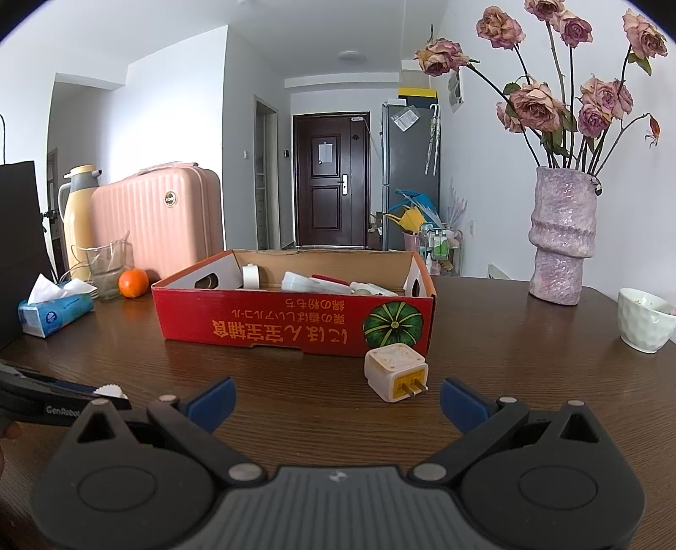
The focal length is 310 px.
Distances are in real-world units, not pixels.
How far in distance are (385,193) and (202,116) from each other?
193.6 cm

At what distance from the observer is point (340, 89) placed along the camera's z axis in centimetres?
393.0

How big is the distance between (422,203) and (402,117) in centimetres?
96.8

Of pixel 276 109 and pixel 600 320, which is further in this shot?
pixel 276 109

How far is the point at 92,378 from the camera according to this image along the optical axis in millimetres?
266

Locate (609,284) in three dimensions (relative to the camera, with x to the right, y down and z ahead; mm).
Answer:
(623, -50, 523)

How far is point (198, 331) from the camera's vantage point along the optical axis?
344 mm

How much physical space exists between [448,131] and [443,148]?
0.263 meters

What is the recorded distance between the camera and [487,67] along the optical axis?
112.2 centimetres

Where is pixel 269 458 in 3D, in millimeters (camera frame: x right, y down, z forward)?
(-48, 106, 196)

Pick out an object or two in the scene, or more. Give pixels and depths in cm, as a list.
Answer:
- red box (295,325): 32.0 cm
- charger plug (395,372): 24.4 cm

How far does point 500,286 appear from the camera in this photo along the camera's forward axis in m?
0.569

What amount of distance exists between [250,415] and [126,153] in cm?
362.6

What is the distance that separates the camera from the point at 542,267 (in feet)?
1.571

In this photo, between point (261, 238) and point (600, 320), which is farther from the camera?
point (261, 238)

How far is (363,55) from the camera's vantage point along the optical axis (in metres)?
2.968

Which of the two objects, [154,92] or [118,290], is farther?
[154,92]

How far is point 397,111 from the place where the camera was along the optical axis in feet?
8.390
